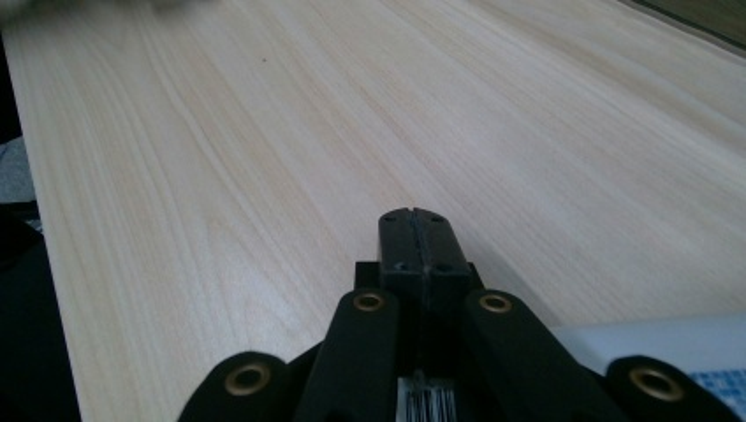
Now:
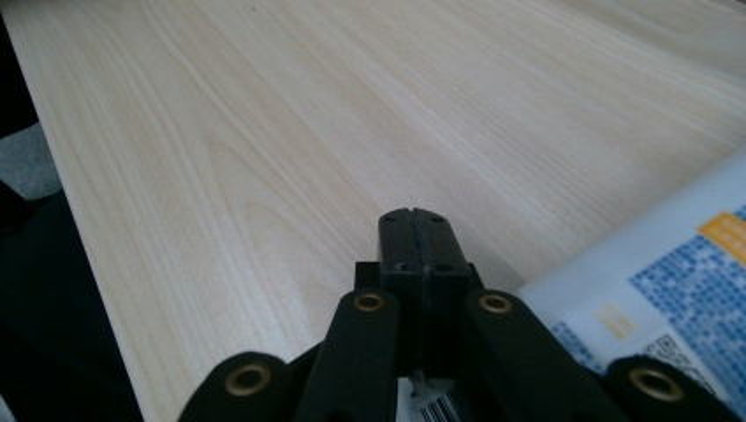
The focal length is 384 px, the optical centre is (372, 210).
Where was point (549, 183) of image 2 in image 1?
[600, 319]
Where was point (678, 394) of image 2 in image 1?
on the gripper
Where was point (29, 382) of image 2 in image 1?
out of view
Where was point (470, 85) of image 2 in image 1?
[507, 180]
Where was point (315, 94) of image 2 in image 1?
[329, 172]
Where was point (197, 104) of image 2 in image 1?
[198, 171]
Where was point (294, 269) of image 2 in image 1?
hidden
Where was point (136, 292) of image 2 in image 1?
[118, 399]
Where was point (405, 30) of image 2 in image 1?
[432, 103]
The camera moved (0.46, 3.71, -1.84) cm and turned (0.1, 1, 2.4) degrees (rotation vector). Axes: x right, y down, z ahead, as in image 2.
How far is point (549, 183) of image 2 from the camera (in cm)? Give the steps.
Same point in image 1: (600, 319)
Lens distortion: small
Without the rotation = (600, 319) rotated by (-0.1, -1, -2.4) degrees = (595, 309)
Shift in y = 309 - 183 = 126 px
Pixels from centre = 309 - 210 = 99 px
Depth = (focal length · move down - pixels from centre · move ahead) / shift = (384 · 3.71 - 99 · (-1.84)) / 126 = (1424.64 - (-182.16)) / 126 = 1606.8 / 126 = 12.8 cm
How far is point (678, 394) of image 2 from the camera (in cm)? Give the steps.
Same point in image 1: it moves with the camera, so can't triangulate
Estimated depth ≈ 5.1 cm
